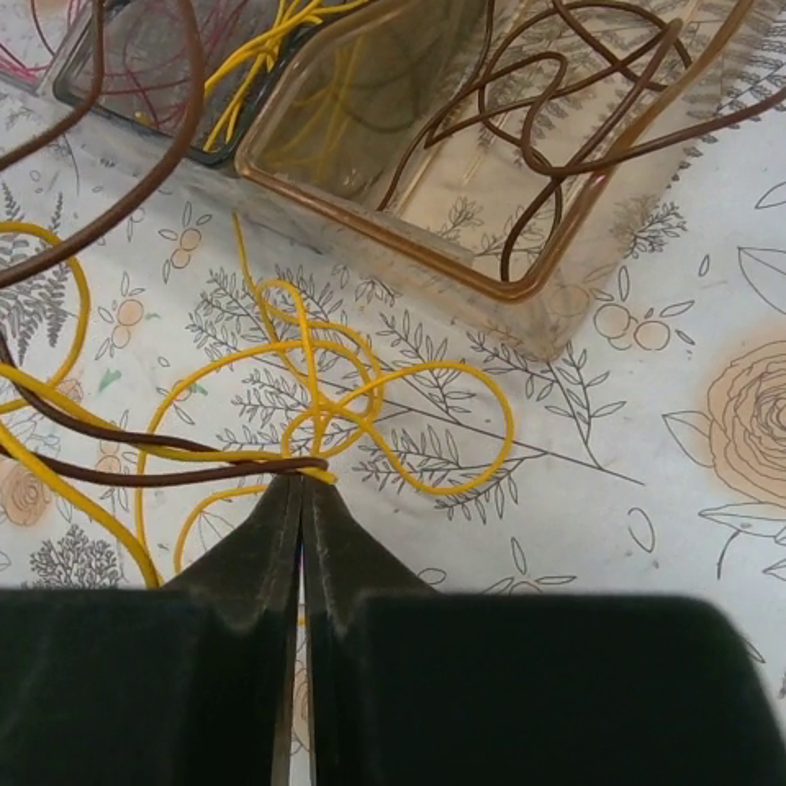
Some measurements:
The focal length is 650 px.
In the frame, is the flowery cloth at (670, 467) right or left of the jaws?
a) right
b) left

a

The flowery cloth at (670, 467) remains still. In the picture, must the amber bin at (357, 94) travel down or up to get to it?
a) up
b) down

b

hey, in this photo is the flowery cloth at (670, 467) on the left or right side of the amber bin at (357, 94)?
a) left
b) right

b

